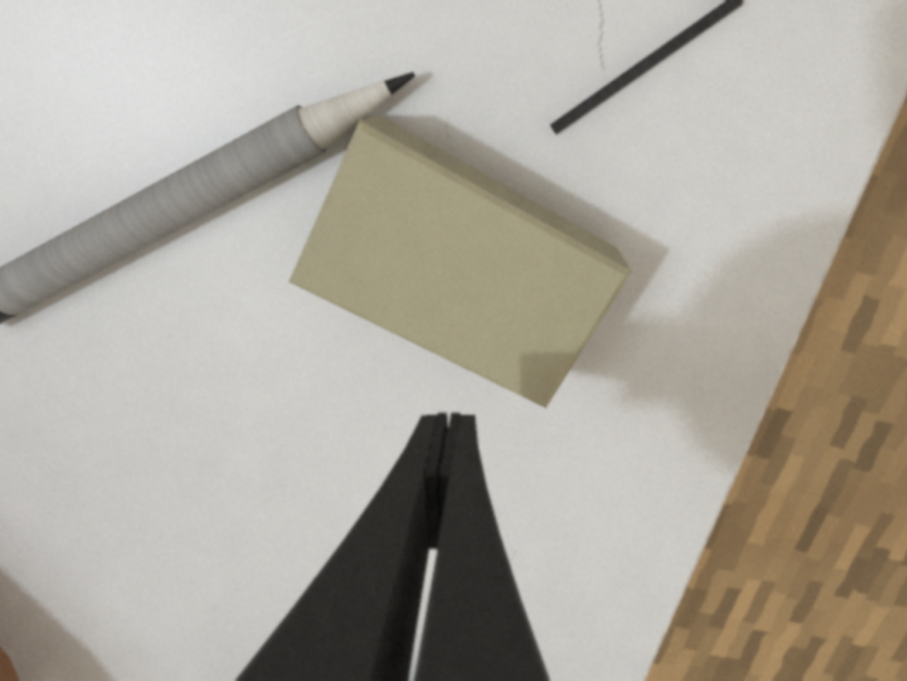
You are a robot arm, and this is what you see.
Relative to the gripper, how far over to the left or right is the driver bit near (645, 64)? 0.044 metres right or so.
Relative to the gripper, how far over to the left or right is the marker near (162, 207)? 0.071 metres left or so.
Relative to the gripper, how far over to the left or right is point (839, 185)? 0.097 metres right or so.
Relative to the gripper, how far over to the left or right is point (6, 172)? 0.114 metres left or so.
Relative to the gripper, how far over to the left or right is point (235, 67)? 0.053 metres left or so.
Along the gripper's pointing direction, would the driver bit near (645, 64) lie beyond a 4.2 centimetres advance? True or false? true
